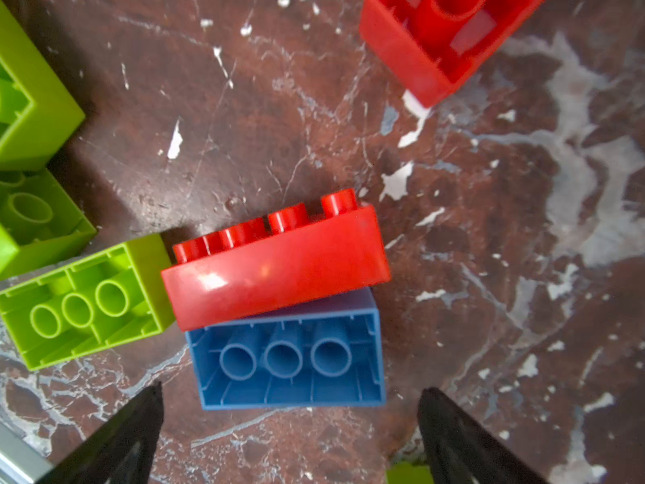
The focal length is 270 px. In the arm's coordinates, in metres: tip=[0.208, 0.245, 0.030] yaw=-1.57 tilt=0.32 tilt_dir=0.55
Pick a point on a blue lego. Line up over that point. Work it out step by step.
Blue lego: at (287, 368)
Spot straight below the gripper: (283, 397)
Offset right in the picture ≈ 0.001 m
Offset up in the picture ≈ 0.009 m
Picture right, in the arm's axes = (cos(yaw), sin(yaw)) = (cos(-1.57), sin(-1.57)) = (0.001, -1.000)
Picture up, in the arm's axes = (-sin(yaw), cos(yaw)) = (1.000, 0.001)
Move = offset right * picture right + offset up * picture up = 0.001 * (0.001, -1.000) + 0.009 * (1.000, 0.001) = (0.009, -0.001) m
New position = tip + move = (0.208, 0.245) + (0.009, -0.001) = (0.217, 0.244) m
Distance to move = sqrt(0.009^2 + (-0.001)^2) = 0.009 m
Lined up before moving (within 0.02 m)? 0.009 < 0.02, so yes
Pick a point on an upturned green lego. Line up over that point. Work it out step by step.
Upturned green lego: at (86, 301)
Spot straight below the gripper: (283, 397)
Offset right in the picture ≈ -0.073 m
Offset up in the picture ≈ 0.029 m
Picture right, in the arm's axes = (cos(yaw), sin(yaw)) = (cos(-1.57), sin(-1.57)) = (0.001, -1.000)
Picture up, in the arm's axes = (-sin(yaw), cos(yaw)) = (1.000, 0.001)
Move = offset right * picture right + offset up * picture up = -0.073 * (0.001, -1.000) + 0.029 * (1.000, 0.001) = (0.029, 0.073) m
New position = tip + move = (0.208, 0.245) + (0.029, 0.073) = (0.237, 0.318) m
Distance to move = sqrt(0.029^2 + 0.073^2) = 0.079 m
Lined up before moving (within 0.02 m)? 0.079 >= 0.02, so no
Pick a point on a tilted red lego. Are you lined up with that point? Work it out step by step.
Tilted red lego: at (278, 268)
Spot straight below the gripper: (283, 397)
Offset right in the picture ≈ 0.000 m
Offset up in the picture ≈ 0.047 m
Picture right, in the arm's axes = (cos(yaw), sin(yaw)) = (cos(-1.57), sin(-1.57)) = (0.001, -1.000)
Picture up, in the arm's axes = (-sin(yaw), cos(yaw)) = (1.000, 0.001)
Move = offset right * picture right + offset up * picture up = 0.000 * (0.001, -1.000) + 0.047 * (1.000, 0.001) = (0.047, 0.000) m
New position = tip + move = (0.208, 0.245) + (0.047, 0.000) = (0.255, 0.245) m
Distance to move = sqrt(0.047^2 + 0.000^2) = 0.047 m
Lined up (within 0.02 m)? 0.047 >= 0.02, so no
